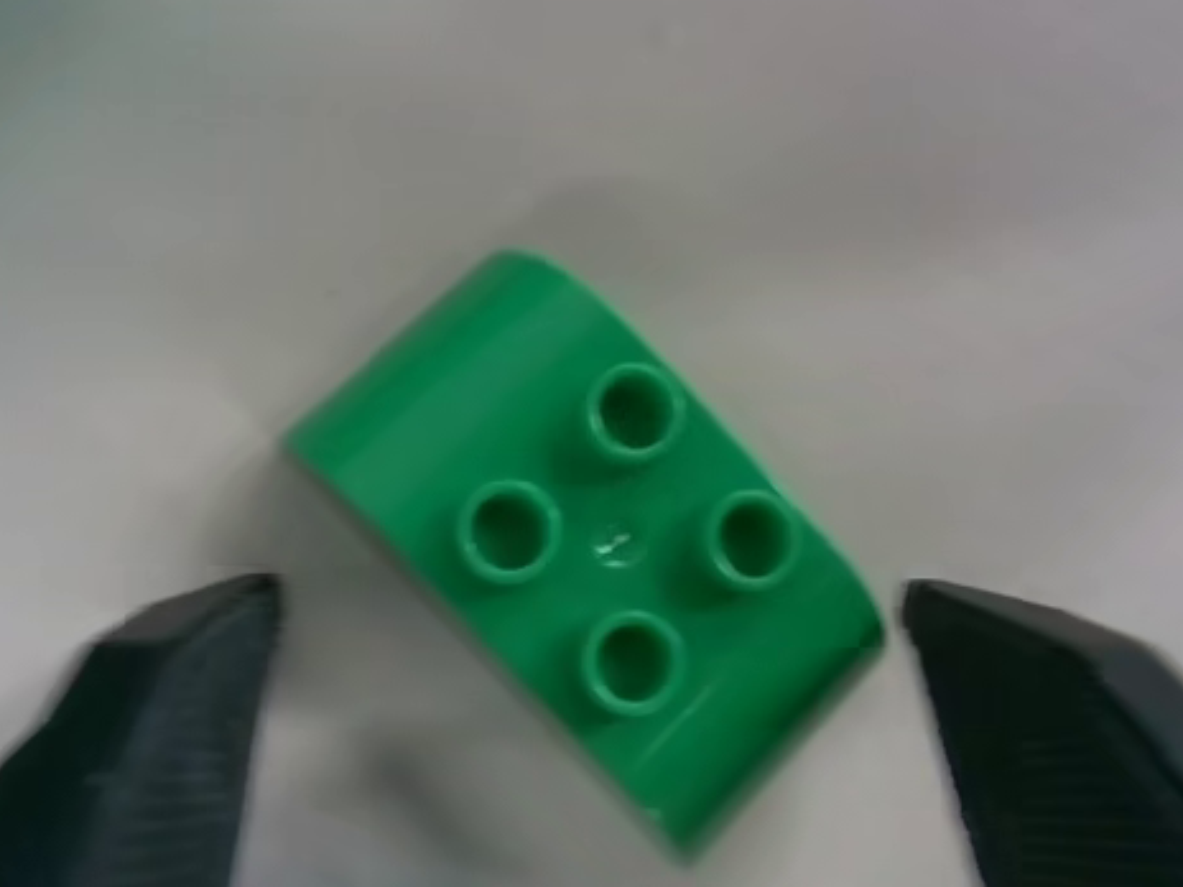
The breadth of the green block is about 32 millimeters.
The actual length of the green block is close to 57 millimeters.
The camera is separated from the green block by 98 millimeters.
